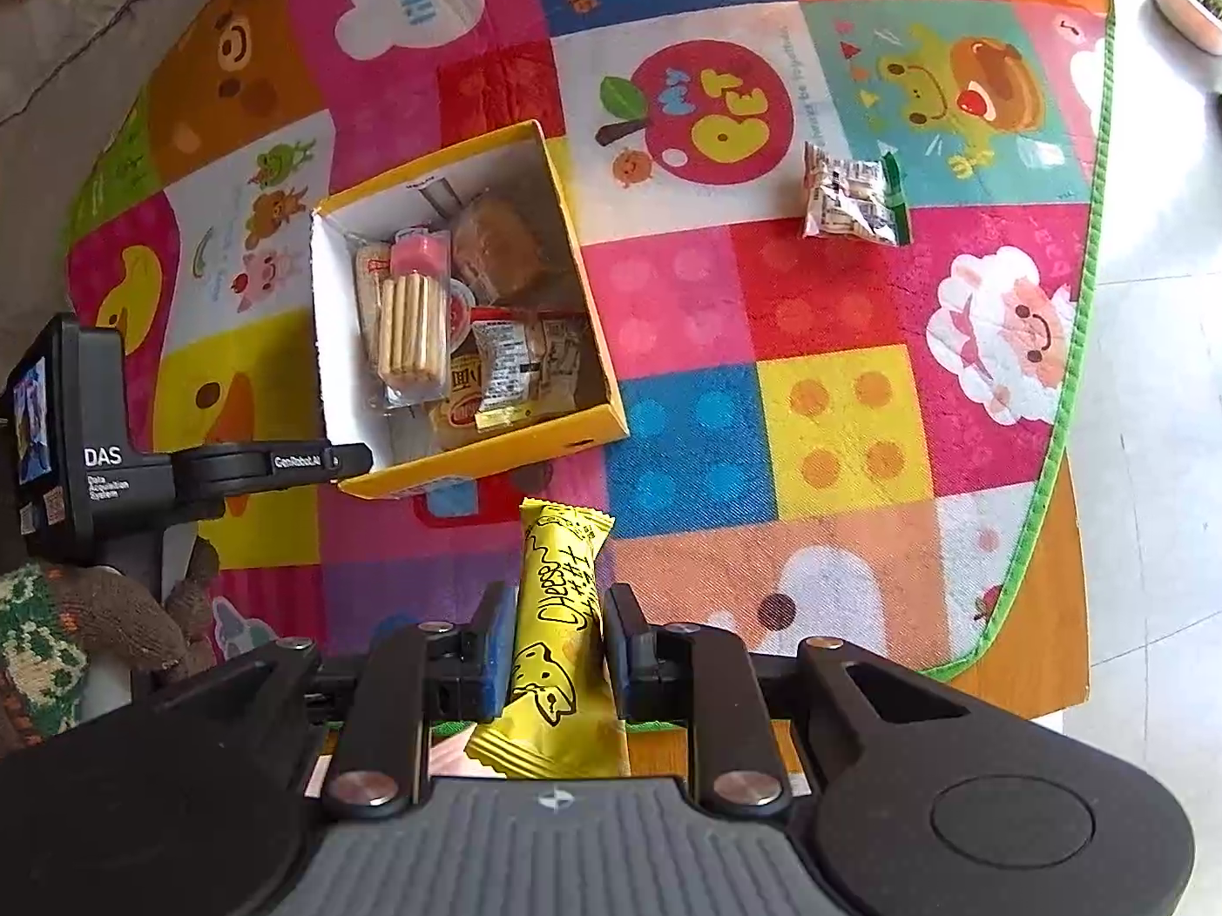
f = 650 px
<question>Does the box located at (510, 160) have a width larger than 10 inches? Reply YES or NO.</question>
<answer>NO</answer>
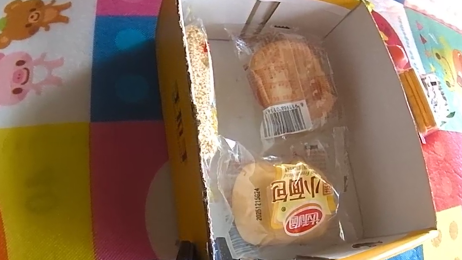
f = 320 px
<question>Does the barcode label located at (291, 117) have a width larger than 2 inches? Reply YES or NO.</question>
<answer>NO</answer>
